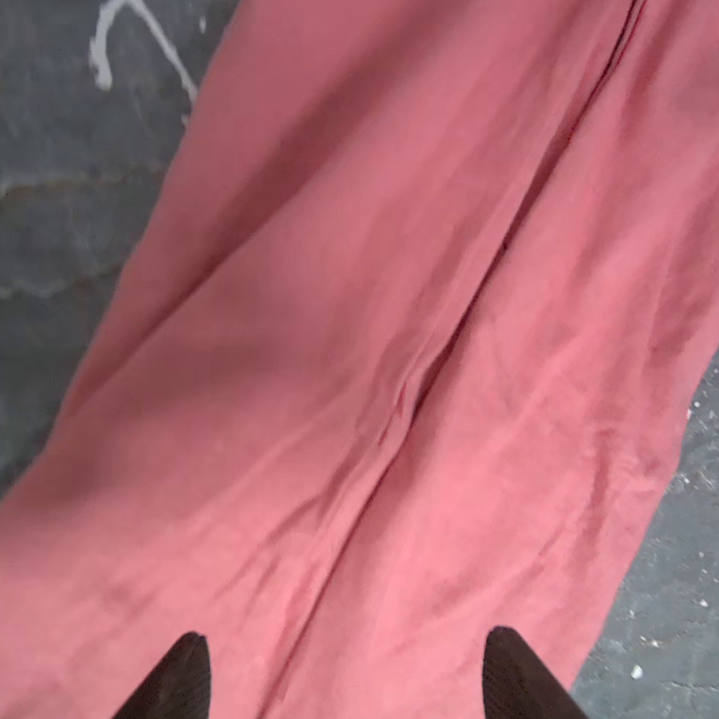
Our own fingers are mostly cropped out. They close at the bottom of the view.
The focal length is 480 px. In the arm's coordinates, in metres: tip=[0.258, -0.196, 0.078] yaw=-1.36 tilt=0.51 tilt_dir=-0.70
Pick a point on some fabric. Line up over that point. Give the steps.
Fabric: pixel (486, 177)
Spot straight below the gripper: (259, 526)
Error right in the picture ~ 0.077 m
Error up in the picture ~ 0.104 m
Picture right, in the arm's axes = (cos(yaw), sin(yaw)) = (cos(-1.36), sin(-1.36)) = (0.209, -0.978)
Picture up, in the arm's axes = (-sin(yaw), cos(yaw)) = (0.978, 0.209)
Move = error right * picture right + error up * picture up = 0.077 * (0.209, -0.978) + 0.104 * (0.978, 0.209) = (0.118, -0.054) m
Goal = tip + move = (0.258, -0.196) + (0.118, -0.054) = (0.376, -0.250) m
Length of the move = sqrt(0.118**2 + (-0.054)**2) = 0.130 m
Lined up before moving (within 0.02 m)? 0.130 >= 0.02, so no
